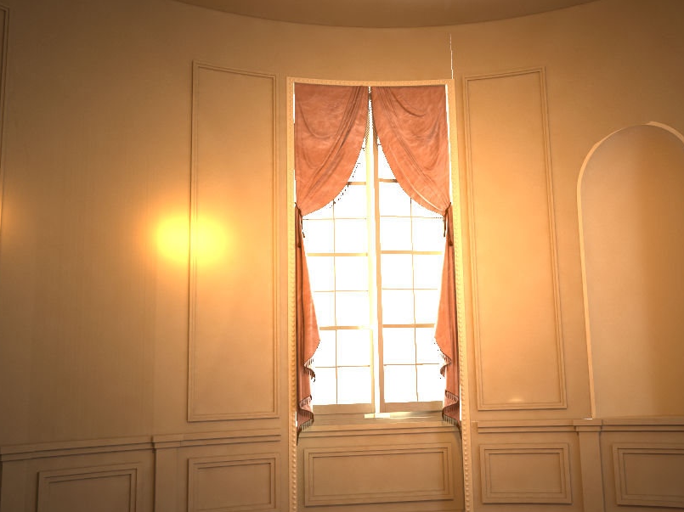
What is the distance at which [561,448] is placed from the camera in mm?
5665

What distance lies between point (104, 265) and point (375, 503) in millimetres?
2804

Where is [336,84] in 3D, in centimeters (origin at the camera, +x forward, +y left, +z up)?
(645, 4, 146)

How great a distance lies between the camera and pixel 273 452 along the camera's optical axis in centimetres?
582

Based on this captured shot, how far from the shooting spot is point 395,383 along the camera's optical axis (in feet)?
20.2

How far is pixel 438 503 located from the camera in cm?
607

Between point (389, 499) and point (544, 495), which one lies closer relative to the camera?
point (544, 495)

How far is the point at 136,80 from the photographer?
587 centimetres

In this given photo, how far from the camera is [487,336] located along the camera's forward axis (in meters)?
6.00

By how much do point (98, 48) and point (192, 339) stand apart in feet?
7.38

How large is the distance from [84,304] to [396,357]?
242 centimetres

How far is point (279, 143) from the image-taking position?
20.6 ft

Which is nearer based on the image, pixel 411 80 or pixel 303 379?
pixel 303 379

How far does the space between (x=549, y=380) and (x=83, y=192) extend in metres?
3.74

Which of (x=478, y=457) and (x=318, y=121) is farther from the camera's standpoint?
(x=318, y=121)

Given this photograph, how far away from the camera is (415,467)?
612cm

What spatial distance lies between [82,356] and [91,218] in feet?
3.18

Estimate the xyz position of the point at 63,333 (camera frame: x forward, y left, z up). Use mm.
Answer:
(5250, 1871, -523)

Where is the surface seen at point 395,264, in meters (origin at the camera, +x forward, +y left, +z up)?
(6.32, -0.45, -0.07)

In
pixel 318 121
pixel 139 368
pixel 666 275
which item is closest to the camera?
pixel 139 368

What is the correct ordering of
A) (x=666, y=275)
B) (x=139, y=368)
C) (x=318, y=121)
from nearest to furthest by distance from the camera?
(x=139, y=368)
(x=666, y=275)
(x=318, y=121)

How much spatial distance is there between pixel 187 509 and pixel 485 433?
2.31 metres

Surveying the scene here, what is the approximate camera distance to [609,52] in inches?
234
